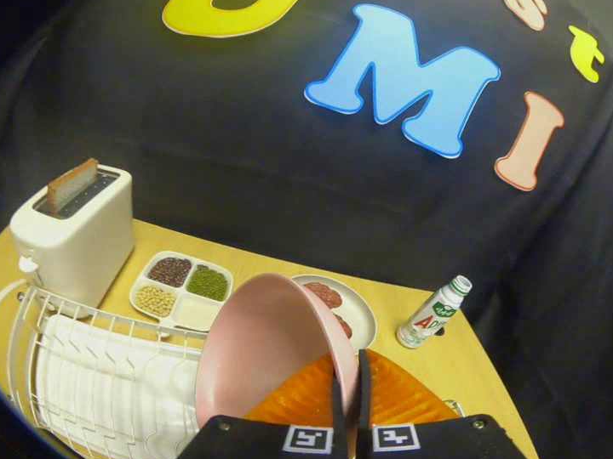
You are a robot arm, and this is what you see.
Depth estimate for the orange ribbed basket at column 398, row 401, please. Tell me briefly. -> Roughly 0.080 m.
Which one's nearer, the round pink plate at column 260, row 351 or the wooden worktop at column 458, row 359? Answer in a sentence. -> The nearer one is the round pink plate.
What's the distance between the round pink plate at column 260, row 351 and the orange ribbed basket at column 398, row 401? Tell me briefly. -> Looks like 0.163 m.
Need to know the nearer one: the surface at column 161, row 133 or the surface at column 300, row 222. Tell me briefly. -> Closer: the surface at column 161, row 133
Which has the larger depth value, the surface at column 202, row 233 or the surface at column 233, row 81? Answer in a sentence. -> The farther one is the surface at column 202, row 233.
Distance between the surface at column 395, row 150 and the surface at column 202, row 233 please
Answer in a sentence. -> That's roughly 0.463 m.
Distance of the surface at column 571, row 331 from the lens? Answer in a sentence. -> The camera is 0.471 m from the surface at column 571, row 331.
